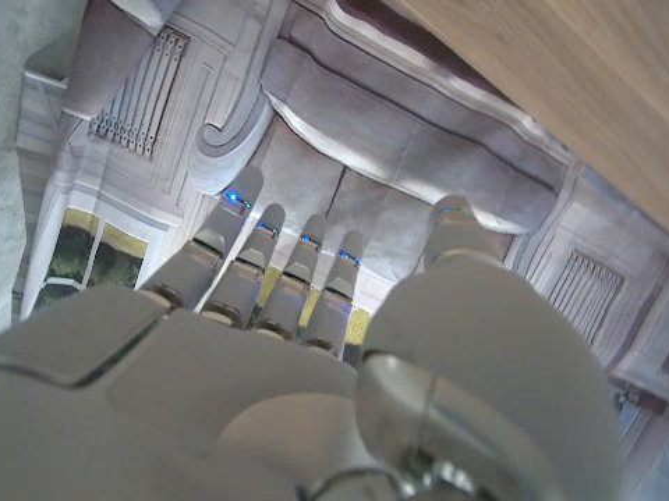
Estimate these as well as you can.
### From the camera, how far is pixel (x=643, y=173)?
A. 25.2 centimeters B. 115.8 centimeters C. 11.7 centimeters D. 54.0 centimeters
D

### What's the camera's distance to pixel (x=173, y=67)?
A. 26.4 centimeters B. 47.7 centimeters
B

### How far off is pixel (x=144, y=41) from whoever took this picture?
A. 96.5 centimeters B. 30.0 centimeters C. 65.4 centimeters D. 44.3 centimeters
D

